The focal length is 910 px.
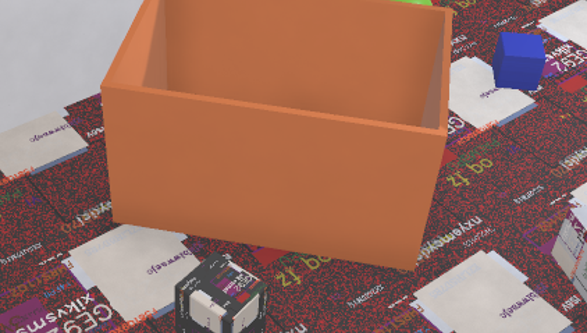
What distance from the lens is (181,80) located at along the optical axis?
1011 mm

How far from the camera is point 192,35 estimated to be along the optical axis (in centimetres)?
96.9

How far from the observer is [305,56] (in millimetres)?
966

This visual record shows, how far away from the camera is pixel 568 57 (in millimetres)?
1162

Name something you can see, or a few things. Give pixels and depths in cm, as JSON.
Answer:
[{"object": "block", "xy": [518, 60], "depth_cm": 107.7}]

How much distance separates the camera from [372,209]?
32.73 inches

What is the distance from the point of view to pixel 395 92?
98.0cm

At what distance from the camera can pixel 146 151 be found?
82.5cm

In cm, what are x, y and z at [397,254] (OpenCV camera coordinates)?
(9.8, 8.3, 86.5)

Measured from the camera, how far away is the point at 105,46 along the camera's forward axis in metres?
1.25
